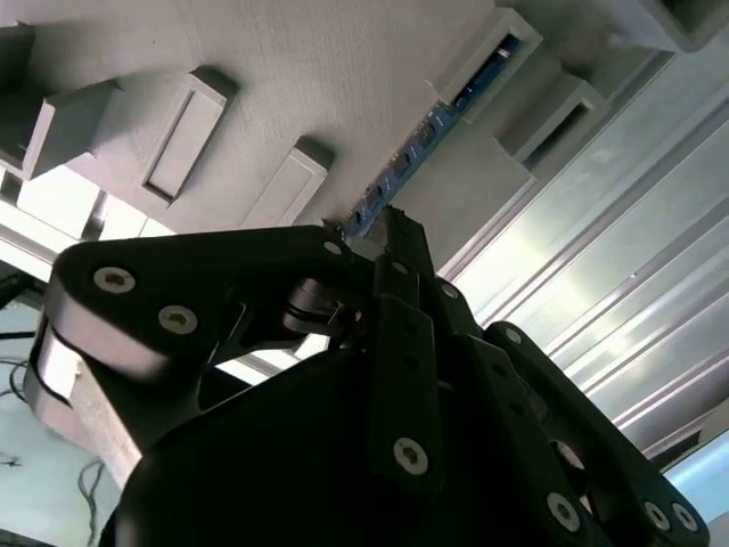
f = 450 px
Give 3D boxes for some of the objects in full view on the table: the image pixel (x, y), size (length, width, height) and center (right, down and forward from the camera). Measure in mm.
- gray plastic slot holder: [466, 57]; [34, 17, 27]; [41, -77, 161] mm
- gray plastic slot holder: [559, 120]; [34, 17, 27]; [69, -59, 173] mm

